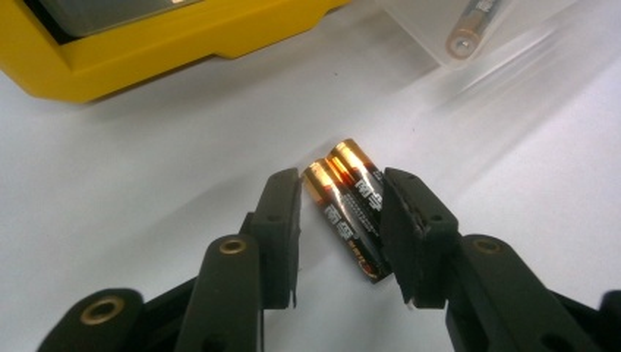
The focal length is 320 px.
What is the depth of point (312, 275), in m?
0.119
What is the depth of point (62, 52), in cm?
11.4
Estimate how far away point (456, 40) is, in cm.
12.6
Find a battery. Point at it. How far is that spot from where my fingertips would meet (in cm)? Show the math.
Where the fingertips would meet: at (337, 197), depth ~ 11.4 cm
Battery: at (350, 222), depth ~ 11.6 cm
Forward = object depth - fingertip depth = 11.6 - 11.4 = 0.2 cm
Right of the fingertips ~ 0.5 cm
Down from the fingertips ~ 0.9 cm
Total distance = sqrt(forward**2 + right**2 + down**2) = sqrt(0.2**2 + 0.5**2 + 0.9**2) = 1.0 cm
